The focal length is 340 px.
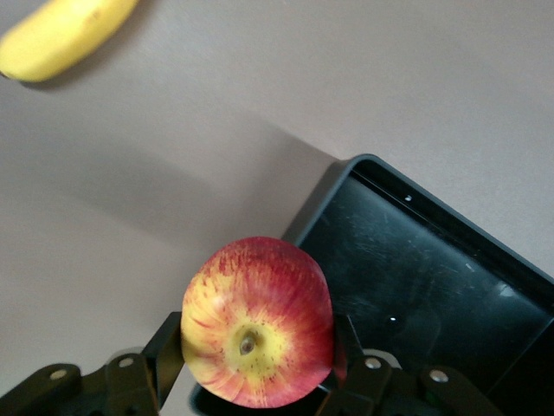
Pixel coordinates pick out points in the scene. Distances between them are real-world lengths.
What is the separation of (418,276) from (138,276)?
0.291 meters

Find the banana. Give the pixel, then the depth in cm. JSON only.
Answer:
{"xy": [61, 35], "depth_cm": 26.5}

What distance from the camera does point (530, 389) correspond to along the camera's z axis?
0.350 m

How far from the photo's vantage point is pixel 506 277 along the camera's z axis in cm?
35.1

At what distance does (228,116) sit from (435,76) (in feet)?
0.648

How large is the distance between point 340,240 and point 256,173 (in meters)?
0.108

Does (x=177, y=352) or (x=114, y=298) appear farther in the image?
(x=114, y=298)

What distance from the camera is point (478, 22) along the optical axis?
301mm

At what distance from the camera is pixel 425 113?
317 mm

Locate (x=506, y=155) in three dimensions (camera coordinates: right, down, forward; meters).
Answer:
(0.224, -0.055, 0.328)

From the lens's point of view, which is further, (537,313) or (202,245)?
(537,313)

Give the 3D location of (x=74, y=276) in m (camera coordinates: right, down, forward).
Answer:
(-0.213, 0.066, 0.344)

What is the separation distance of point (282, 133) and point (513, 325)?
1.066 ft

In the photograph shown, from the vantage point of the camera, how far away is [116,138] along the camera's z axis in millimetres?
316

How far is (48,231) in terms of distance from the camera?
1.096 ft

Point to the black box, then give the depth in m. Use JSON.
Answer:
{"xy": [432, 286], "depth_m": 0.353}

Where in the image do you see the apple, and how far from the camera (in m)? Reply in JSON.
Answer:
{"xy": [259, 322], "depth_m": 0.134}

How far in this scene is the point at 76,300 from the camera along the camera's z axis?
0.350 metres

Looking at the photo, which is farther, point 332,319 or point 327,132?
point 327,132

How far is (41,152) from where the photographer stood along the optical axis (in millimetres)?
318
